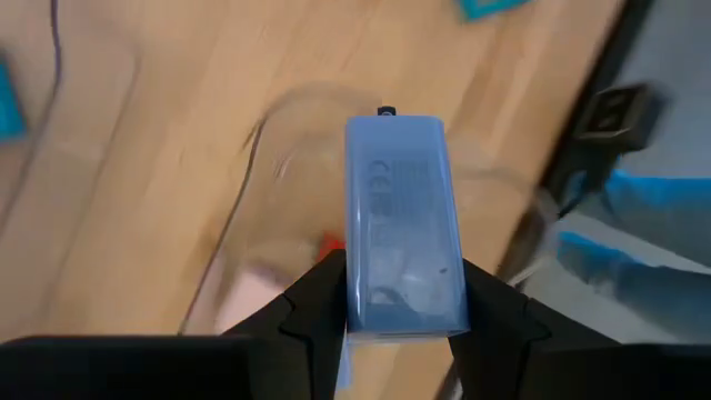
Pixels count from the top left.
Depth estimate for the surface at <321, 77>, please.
27.2 cm.
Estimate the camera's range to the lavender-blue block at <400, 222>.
8.5 cm.
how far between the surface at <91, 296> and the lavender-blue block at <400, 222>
27.1 cm.
